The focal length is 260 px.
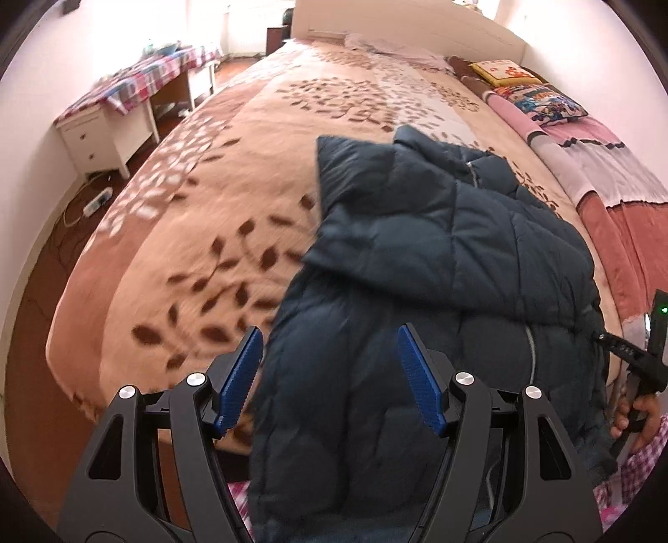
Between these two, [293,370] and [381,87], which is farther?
[381,87]

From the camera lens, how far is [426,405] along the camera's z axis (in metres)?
0.075

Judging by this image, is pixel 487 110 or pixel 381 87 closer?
pixel 381 87

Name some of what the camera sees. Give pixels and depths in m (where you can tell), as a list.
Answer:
- plaid cloth (125, 105)
- dark navy quilted puffer jacket (439, 259): 0.211 m
- power strip (98, 203)

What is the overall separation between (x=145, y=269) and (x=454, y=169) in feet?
1.429

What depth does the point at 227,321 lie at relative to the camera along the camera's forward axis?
0.698 ft

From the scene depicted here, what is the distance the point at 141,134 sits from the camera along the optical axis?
1.008 meters

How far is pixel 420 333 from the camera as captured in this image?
0.626ft

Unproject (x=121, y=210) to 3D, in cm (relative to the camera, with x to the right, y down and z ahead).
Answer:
(-30.8, -8.5, 27.5)

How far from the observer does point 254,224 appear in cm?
27.6

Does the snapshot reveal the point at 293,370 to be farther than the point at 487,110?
No

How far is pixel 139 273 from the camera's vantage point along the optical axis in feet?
0.726

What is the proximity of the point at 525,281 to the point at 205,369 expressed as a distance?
0.332 meters

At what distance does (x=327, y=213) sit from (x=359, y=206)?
0.031m

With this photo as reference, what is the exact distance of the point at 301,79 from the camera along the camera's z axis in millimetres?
595

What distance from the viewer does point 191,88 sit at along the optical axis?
1283mm

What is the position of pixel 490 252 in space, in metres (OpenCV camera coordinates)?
(0.164, -0.016, 0.225)

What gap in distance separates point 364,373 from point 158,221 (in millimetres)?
295
